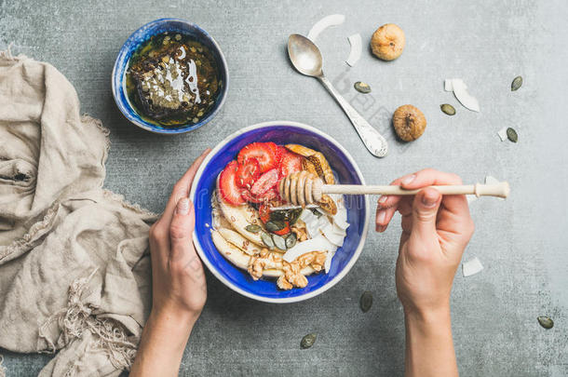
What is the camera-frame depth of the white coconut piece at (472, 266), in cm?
58.0
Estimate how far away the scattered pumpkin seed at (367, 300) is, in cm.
57.4
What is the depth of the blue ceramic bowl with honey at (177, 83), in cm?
55.2
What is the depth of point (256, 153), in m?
0.521
